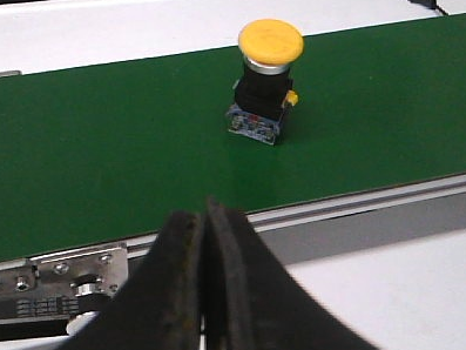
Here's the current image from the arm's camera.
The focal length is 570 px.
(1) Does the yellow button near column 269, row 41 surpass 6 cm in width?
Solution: no
